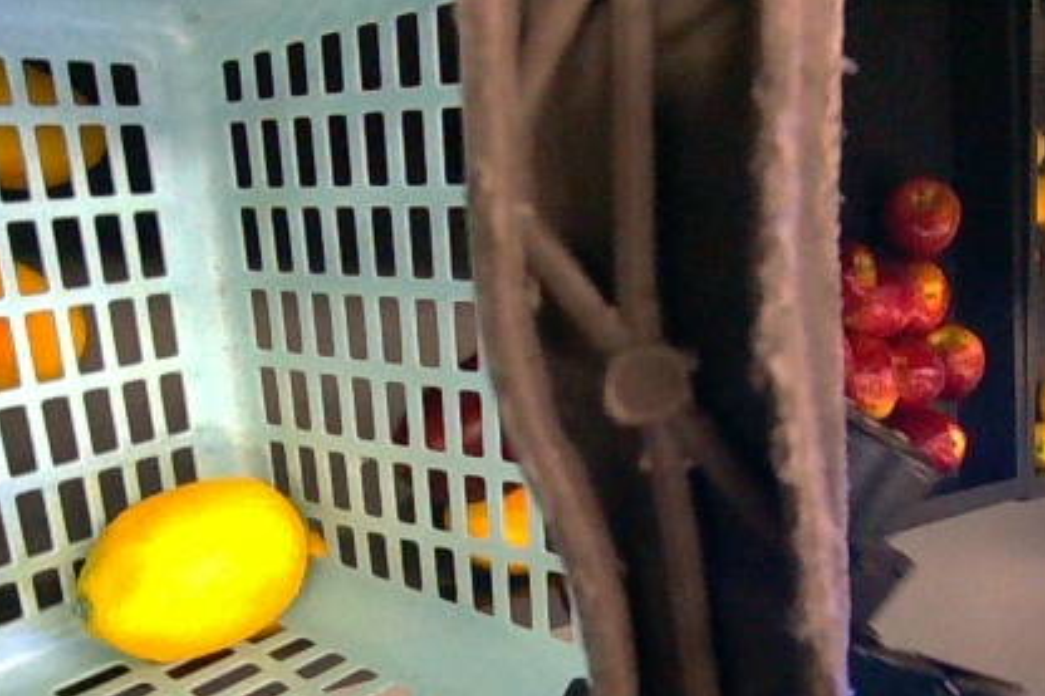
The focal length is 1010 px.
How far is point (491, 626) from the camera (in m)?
0.321
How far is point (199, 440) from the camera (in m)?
0.349
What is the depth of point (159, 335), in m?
0.335
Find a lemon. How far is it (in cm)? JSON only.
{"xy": [192, 566], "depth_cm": 32.1}
